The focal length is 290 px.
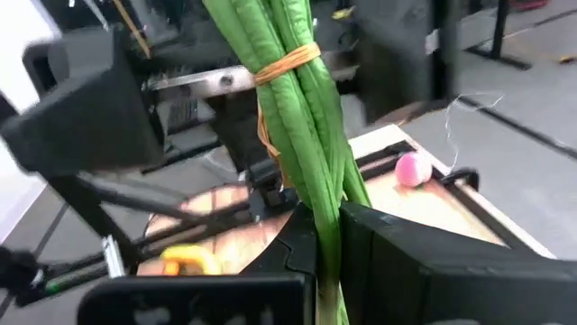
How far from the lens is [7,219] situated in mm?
2533

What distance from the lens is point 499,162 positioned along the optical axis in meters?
1.811

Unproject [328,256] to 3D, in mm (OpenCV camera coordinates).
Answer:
(10, 29, 88)

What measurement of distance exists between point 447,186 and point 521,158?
5.179 feet

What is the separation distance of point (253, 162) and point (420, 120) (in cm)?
211.1

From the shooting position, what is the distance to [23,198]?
2.704 metres

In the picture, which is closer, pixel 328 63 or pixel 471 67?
pixel 328 63

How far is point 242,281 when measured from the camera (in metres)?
0.034

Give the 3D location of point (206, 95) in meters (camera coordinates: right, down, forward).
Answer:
(-0.044, -0.033, 0.145)

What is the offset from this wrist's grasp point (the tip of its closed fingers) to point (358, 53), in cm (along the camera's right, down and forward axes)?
(2.4, -7.6, 4.6)

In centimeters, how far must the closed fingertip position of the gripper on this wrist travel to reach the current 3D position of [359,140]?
78.6

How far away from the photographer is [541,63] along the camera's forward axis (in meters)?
2.621

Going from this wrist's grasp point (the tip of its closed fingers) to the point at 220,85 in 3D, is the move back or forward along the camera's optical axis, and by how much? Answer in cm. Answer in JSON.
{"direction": "forward", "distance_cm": 3.2}

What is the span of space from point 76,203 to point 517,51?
3695 millimetres

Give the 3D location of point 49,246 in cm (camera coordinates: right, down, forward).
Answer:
(-192.4, 66.9, 225.9)

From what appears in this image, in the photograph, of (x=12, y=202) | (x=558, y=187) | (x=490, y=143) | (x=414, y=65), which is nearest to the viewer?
(x=414, y=65)

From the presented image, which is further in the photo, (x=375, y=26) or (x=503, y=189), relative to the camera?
(x=503, y=189)

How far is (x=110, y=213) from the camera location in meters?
0.639

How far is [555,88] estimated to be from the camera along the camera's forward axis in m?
2.281

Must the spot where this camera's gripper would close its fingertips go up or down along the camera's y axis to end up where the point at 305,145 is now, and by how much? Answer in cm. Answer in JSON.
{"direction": "up", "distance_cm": 2.3}

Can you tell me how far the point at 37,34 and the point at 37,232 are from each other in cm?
180.0

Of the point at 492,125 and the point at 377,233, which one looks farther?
the point at 492,125

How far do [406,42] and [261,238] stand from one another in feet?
1.928

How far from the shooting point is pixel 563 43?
9.124 feet

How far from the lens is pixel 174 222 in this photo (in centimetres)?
76.2

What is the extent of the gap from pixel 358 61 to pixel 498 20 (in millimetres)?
3482

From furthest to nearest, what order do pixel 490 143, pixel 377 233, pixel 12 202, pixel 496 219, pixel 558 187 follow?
pixel 12 202
pixel 490 143
pixel 558 187
pixel 496 219
pixel 377 233
